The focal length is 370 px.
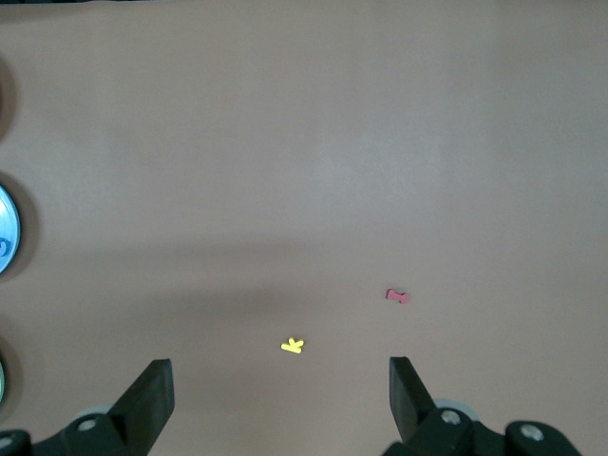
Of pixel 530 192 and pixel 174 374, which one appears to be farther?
pixel 174 374

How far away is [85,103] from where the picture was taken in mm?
589

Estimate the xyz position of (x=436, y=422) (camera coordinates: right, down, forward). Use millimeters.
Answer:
(36, 54, 102)

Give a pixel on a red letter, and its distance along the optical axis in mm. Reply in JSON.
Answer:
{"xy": [398, 297], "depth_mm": 595}

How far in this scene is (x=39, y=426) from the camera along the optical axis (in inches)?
25.03

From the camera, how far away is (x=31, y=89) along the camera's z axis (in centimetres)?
59.1

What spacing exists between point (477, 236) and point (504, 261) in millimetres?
62

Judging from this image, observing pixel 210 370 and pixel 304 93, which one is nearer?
pixel 304 93

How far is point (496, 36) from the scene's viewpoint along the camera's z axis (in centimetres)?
56.1

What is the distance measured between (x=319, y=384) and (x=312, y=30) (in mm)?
571

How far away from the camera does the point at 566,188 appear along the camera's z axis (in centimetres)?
57.5

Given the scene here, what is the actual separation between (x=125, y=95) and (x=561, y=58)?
686 mm

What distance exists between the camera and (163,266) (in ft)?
1.989

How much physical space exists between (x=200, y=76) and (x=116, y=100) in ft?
0.470

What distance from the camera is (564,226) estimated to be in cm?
58.0

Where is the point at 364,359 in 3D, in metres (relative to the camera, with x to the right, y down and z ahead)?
(0.096, 0.216, 0.608)

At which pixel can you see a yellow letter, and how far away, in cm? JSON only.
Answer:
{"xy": [292, 347], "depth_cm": 60.8}

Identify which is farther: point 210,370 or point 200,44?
point 210,370

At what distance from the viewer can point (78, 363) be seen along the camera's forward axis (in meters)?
0.624
